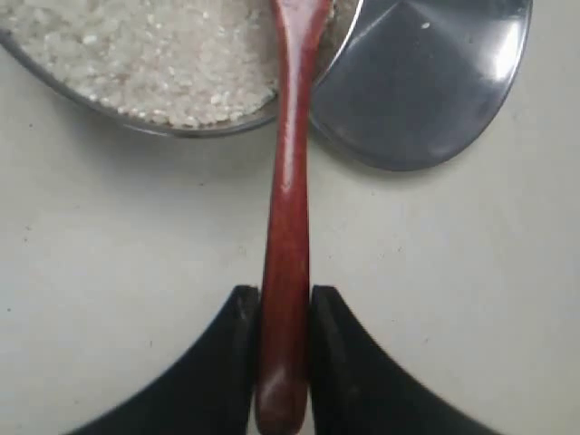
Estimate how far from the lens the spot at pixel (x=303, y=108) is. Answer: Somewhere near 11.4 centimetres.
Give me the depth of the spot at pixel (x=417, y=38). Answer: About 27.0 centimetres from the camera.
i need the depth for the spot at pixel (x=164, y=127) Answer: Maybe 13.7 centimetres.
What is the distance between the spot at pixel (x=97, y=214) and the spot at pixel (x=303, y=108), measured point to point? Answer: Just about 12.1 centimetres.
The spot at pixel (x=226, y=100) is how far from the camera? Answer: Looks like 15.4 centimetres.
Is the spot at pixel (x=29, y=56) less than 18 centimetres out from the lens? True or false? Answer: True
